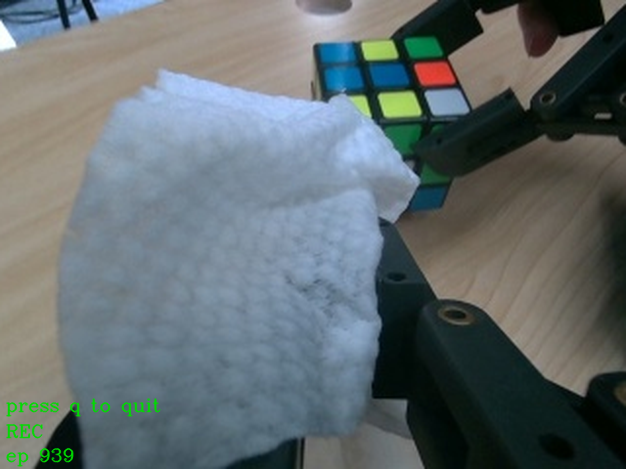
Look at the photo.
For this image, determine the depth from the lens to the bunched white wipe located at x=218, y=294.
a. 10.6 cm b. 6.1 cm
b
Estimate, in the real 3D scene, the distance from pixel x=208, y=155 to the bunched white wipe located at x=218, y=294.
2.1 cm
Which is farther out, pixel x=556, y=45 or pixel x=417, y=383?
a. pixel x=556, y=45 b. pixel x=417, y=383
a
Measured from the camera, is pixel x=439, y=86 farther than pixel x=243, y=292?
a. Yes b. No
a
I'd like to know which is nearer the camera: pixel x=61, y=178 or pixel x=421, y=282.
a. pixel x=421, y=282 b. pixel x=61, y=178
a
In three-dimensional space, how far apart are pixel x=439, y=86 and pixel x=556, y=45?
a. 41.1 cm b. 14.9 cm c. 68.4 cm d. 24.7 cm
d
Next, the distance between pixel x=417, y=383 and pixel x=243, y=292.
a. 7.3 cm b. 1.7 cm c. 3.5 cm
c
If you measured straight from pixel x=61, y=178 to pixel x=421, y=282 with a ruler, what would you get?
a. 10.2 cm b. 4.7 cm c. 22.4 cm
c
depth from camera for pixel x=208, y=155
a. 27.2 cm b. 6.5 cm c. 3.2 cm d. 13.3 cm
b
